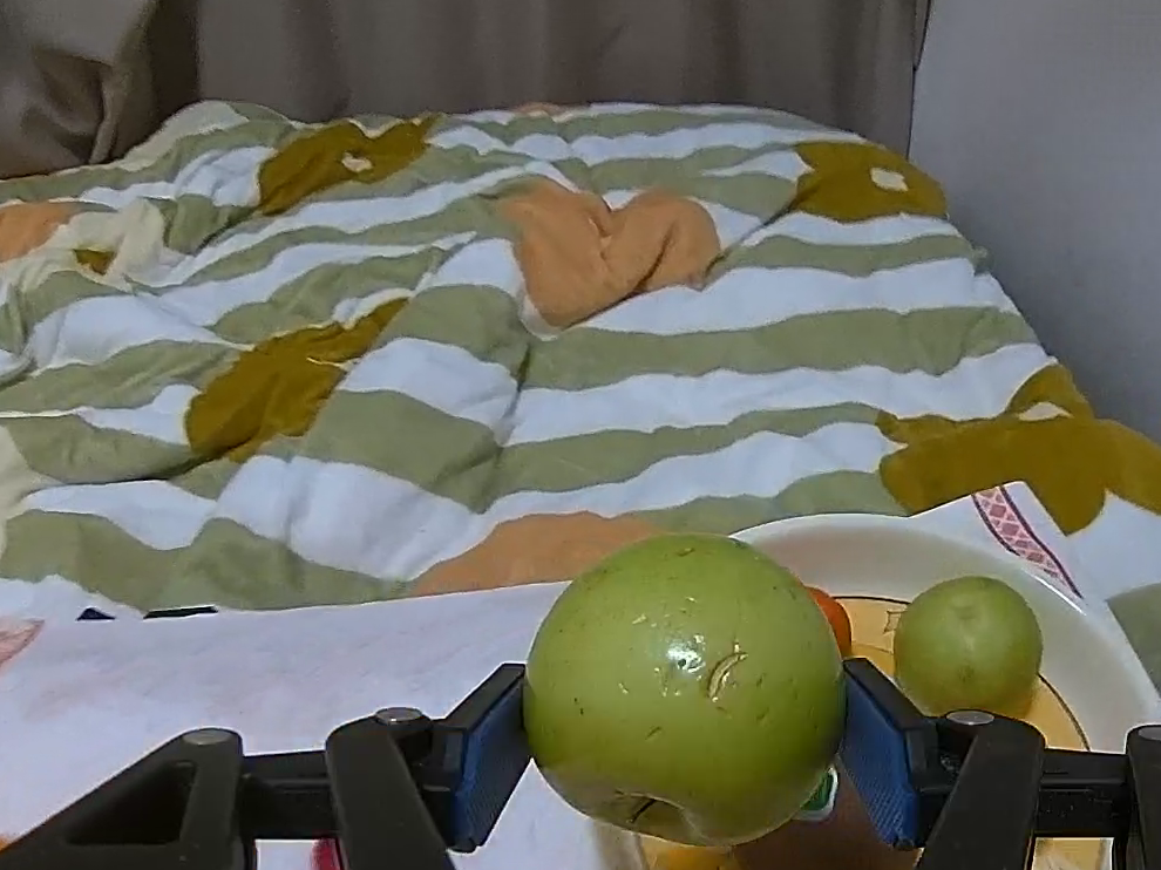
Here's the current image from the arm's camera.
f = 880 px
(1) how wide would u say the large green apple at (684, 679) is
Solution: 5.0 cm
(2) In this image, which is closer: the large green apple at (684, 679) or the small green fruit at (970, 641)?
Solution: the large green apple
